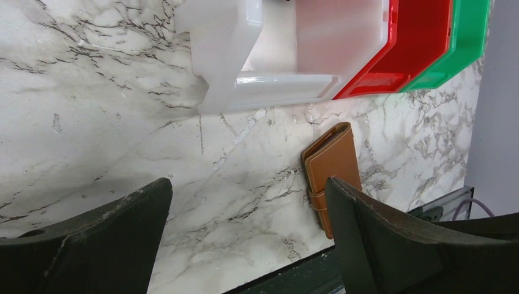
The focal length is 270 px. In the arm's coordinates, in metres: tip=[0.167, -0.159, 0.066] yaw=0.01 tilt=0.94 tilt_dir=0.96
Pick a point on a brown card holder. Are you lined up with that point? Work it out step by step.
Brown card holder: pixel (328, 156)
Going straight down, the gripper lands at: (201, 165)
Error right in the picture: about 0.127 m
Error up in the picture: about -0.004 m
Picture right, in the arm's axes = (cos(yaw), sin(yaw)) = (cos(0.01), sin(0.01)) = (1.000, 0.010)
Picture up, in the arm's axes = (-sin(yaw), cos(yaw)) = (-0.010, 1.000)
Move = error right * picture right + error up * picture up = 0.127 * (1.000, 0.010) + (-0.004) * (-0.010, 1.000) = (0.127, -0.003) m
Target = tip + move = (0.167, -0.159) + (0.127, -0.003) = (0.294, -0.162) m
Length of the move = sqrt(0.127^2 + (-0.003)^2) = 0.127 m
Lined up (within 0.02 m)? 0.127 >= 0.02, so no
